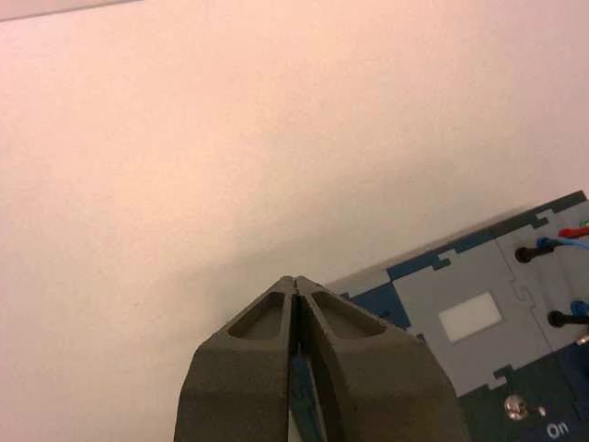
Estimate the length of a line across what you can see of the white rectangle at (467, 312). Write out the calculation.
True size ≈ 2.5 cm
Endpoints: (463, 302), (477, 332)
Size in the image = √((477 − 463)² + (332 − 302)²) = 33 px
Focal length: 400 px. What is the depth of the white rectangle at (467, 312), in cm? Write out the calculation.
Depth = focal length × true size / size in the image = 400 × 2.5 / 33 = 30.3 cm
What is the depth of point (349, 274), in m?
0.41
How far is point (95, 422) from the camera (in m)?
0.36
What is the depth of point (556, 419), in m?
0.31
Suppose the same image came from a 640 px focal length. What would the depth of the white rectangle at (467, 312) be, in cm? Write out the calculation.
Depth = focal length × true size / size in the image = 640 × 2.5 / 33 = 48.5 cm
